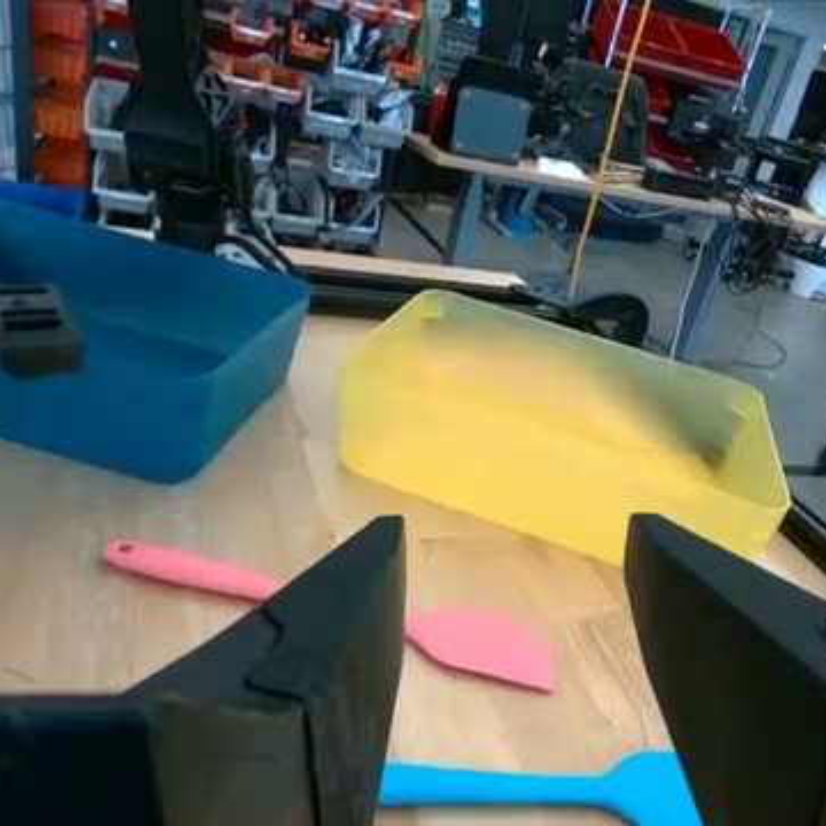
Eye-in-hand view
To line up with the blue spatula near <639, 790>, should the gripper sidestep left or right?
right
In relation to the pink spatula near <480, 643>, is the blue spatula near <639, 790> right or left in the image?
right
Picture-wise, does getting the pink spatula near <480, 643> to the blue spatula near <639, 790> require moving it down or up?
down
